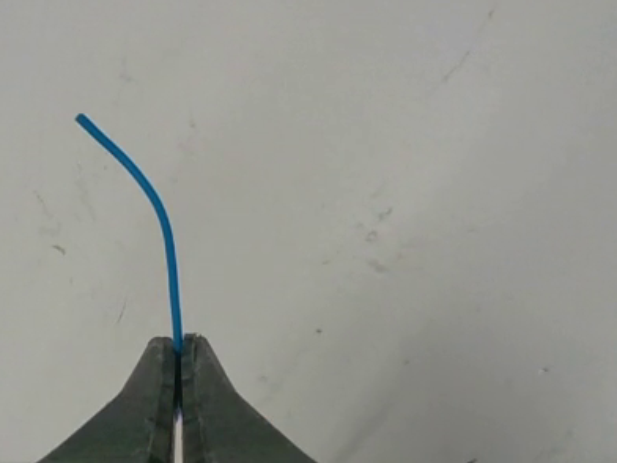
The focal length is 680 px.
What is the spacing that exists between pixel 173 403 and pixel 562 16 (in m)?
0.205

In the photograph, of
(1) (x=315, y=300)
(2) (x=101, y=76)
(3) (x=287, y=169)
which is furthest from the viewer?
(2) (x=101, y=76)

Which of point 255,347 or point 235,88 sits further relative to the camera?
point 235,88

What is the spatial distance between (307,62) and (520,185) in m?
0.111

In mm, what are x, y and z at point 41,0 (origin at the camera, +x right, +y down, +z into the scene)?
(-184, -159, 445)

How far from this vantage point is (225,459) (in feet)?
0.260

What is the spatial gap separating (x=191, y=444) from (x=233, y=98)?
249 millimetres

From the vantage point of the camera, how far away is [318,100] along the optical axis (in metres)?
0.292

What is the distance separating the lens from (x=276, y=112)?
11.92 inches

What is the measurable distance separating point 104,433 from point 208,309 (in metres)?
0.206

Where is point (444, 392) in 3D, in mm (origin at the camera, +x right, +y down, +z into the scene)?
(42, 52, 230)

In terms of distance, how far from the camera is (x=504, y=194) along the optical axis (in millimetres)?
240

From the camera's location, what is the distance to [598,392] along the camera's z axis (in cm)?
20.9

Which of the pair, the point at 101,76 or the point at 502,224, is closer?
the point at 502,224

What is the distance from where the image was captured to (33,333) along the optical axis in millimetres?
352

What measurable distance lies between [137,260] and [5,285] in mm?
112

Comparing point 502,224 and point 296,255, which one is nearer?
point 502,224

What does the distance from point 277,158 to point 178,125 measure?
0.068 m

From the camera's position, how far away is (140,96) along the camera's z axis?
0.358 metres

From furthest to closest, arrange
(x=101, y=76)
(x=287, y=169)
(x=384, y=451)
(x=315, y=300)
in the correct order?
(x=101, y=76)
(x=287, y=169)
(x=315, y=300)
(x=384, y=451)

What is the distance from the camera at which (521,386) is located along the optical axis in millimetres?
219

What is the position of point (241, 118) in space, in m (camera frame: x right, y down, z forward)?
(-0.033, -0.052, 0.313)

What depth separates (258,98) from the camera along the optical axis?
0.310 meters
